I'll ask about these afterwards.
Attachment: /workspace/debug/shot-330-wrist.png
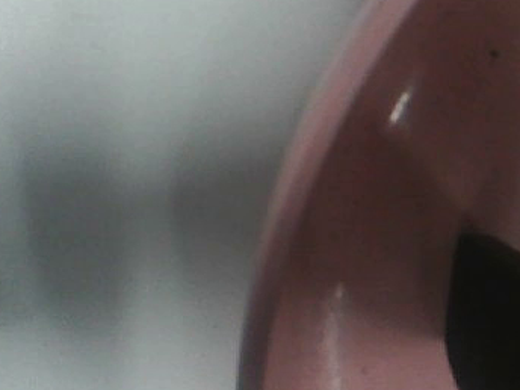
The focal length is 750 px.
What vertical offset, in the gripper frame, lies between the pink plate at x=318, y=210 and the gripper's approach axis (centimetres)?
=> Up 2.2 cm.
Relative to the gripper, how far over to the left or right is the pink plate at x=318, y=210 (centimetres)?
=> Right 1.4 cm.
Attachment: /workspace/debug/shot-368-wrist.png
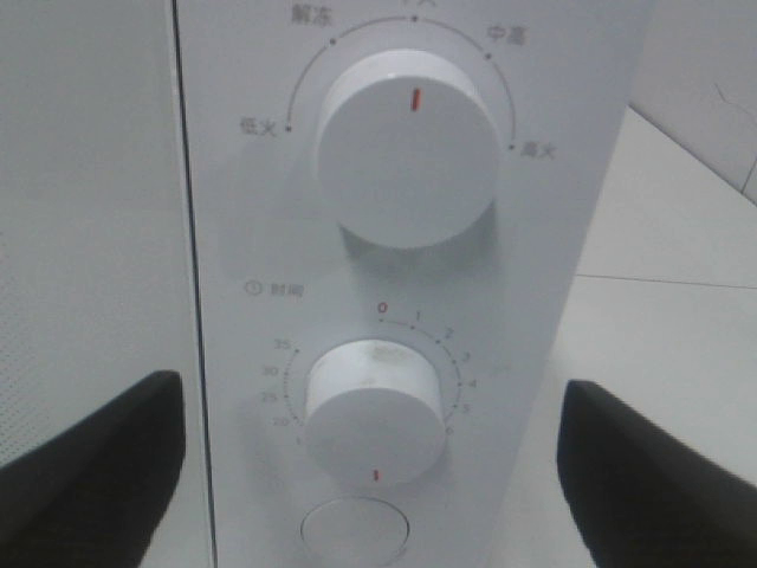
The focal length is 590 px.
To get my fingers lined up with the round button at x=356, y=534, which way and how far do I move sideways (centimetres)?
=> Left 1.1 cm.
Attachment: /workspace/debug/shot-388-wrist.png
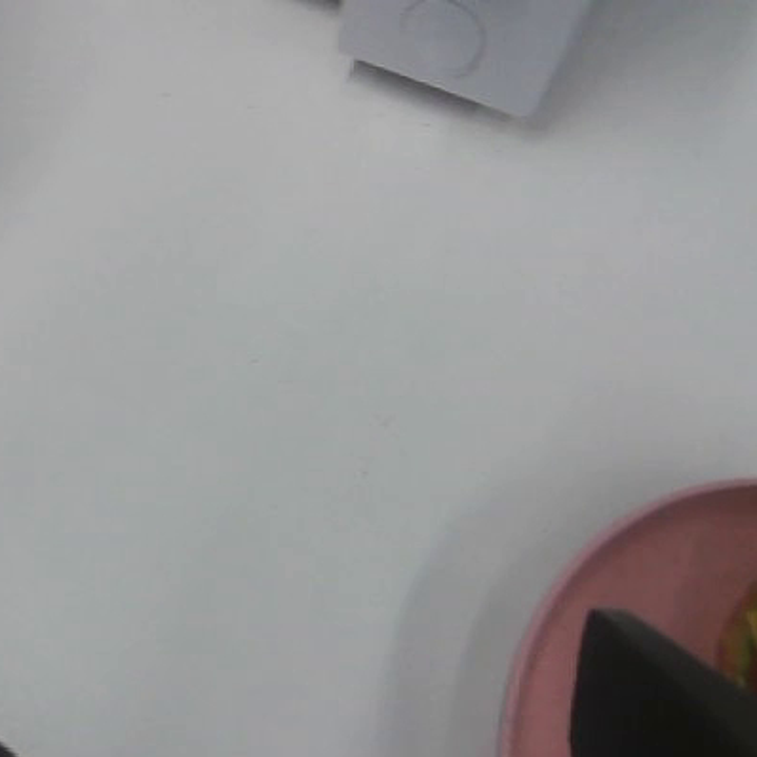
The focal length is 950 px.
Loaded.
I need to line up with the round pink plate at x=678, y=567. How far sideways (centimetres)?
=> Right 13.3 cm.
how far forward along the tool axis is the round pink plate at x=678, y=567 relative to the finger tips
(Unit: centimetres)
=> 18.5 cm.
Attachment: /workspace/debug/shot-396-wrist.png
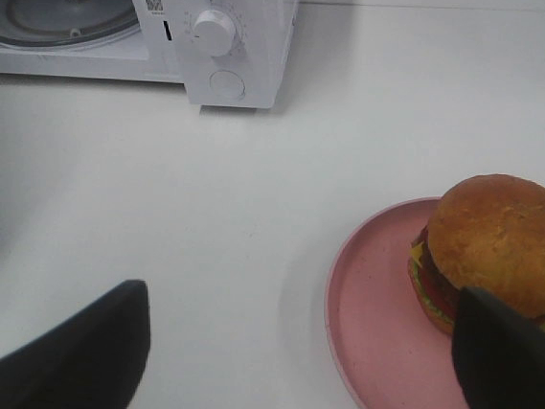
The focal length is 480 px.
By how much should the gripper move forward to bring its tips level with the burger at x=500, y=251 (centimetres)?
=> 15.3 cm.
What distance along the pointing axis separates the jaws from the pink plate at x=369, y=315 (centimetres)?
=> 19.8 cm.
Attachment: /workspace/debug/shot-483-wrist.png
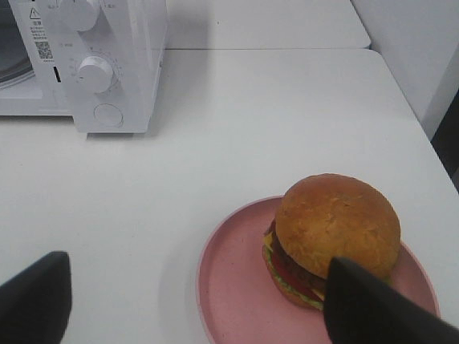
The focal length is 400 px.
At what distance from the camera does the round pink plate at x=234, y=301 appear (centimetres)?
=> 34.9 cm.
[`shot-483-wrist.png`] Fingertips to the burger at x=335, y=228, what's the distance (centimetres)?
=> 20.1 cm.
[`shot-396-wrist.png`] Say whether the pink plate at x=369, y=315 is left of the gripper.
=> No.
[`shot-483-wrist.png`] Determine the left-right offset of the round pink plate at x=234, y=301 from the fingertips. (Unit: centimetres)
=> Right 2.7 cm.
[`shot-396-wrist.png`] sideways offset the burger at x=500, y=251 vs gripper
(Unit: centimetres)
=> Right 11.1 cm.
